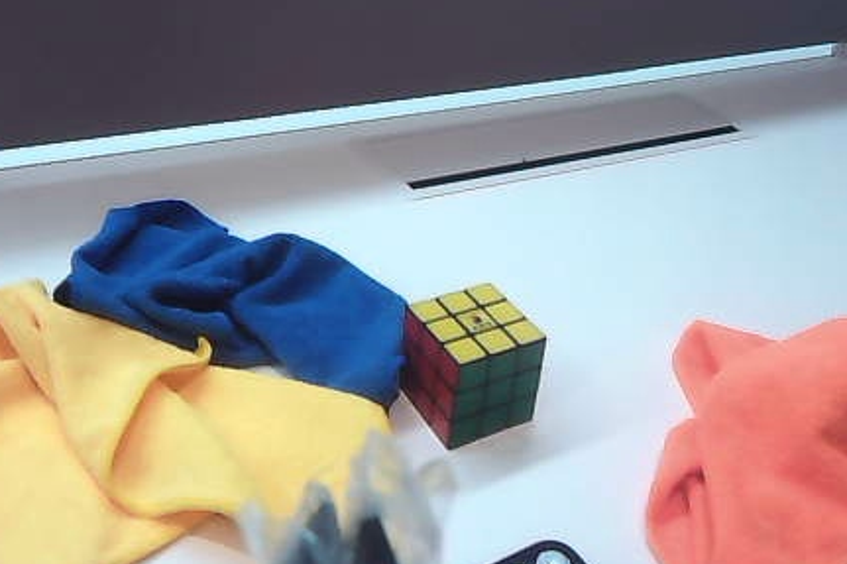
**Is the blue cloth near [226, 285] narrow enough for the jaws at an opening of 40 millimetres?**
nope

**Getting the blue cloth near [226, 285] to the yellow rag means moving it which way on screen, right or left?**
left

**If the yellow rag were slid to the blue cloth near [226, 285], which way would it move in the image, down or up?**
up

